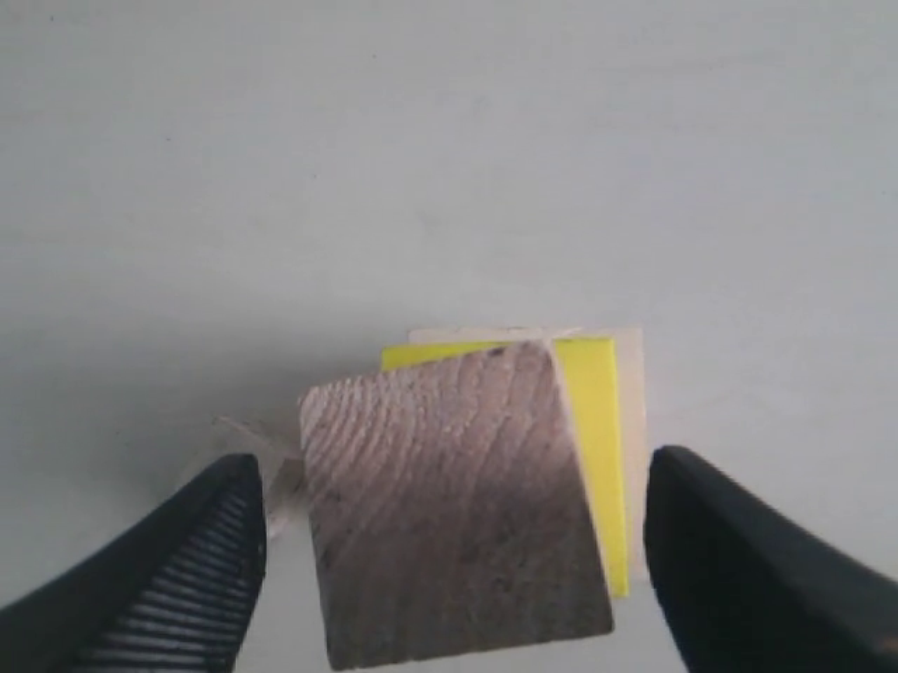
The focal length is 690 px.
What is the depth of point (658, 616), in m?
0.280
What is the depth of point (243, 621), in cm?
10.9
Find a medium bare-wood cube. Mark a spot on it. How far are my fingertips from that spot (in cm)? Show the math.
Where the fingertips would meet: pixel (455, 503), depth ≈ 12.0 cm
Medium bare-wood cube: pixel (453, 536), depth ≈ 11.8 cm
Ahead = object depth - fingertip depth = 11.8 - 12.0 = -0.2 cm
Right of the fingertips ≈ 0.0 cm
Down from the fingertips ≈ 0.5 cm
Distance = √(ahead² + right² + down²) = √((-0.2)² + 0.0² + 0.5²) = 0.5 cm
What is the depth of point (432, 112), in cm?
34.6
